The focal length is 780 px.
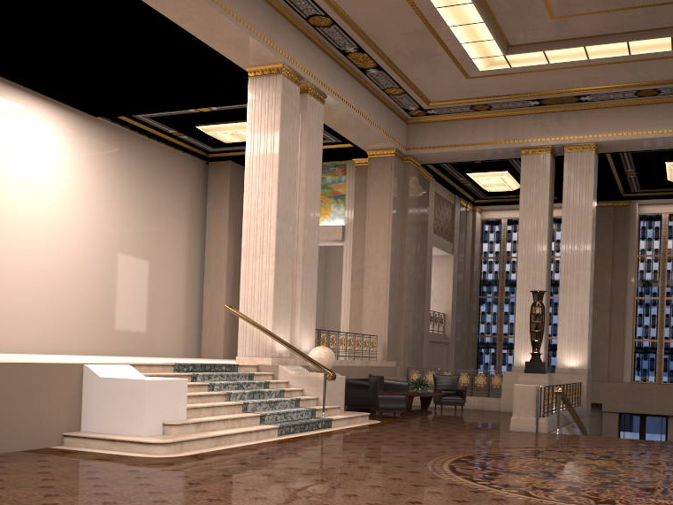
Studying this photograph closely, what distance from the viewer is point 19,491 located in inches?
241

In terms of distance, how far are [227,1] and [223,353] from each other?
34.9 ft

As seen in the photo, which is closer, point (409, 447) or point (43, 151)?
point (409, 447)

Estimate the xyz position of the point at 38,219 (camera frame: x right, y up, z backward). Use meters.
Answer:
(-6.16, 0.65, -16.65)

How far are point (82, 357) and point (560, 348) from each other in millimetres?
10587

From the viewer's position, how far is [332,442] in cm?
1030

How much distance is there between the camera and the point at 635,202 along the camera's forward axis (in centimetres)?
2426

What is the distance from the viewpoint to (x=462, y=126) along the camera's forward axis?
19.6 meters

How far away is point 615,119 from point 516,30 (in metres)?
4.32

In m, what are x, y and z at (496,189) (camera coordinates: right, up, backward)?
(4.77, 1.86, -23.45)

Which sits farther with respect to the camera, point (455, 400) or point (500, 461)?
point (455, 400)

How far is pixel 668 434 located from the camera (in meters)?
22.6

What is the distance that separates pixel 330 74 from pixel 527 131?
5.47m

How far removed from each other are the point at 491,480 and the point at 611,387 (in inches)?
686

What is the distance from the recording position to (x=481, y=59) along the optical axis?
16363 mm

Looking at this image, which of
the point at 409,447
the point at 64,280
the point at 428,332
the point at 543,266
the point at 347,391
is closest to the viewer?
the point at 409,447

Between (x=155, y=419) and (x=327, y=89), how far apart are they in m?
8.83

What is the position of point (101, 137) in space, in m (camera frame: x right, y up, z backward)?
(-5.35, 2.58, -18.51)

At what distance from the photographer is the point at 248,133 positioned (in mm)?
14689

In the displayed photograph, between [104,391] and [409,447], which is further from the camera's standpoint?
[409,447]

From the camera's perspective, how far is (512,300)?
26.0 metres

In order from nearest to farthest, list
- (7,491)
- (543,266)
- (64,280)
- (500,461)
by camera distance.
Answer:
1. (7,491)
2. (500,461)
3. (64,280)
4. (543,266)

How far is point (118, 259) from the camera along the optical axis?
18789 mm
